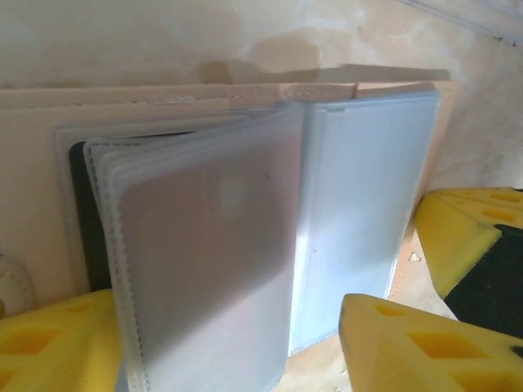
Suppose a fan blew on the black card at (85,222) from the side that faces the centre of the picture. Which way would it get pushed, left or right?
Left
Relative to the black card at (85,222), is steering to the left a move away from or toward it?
Toward
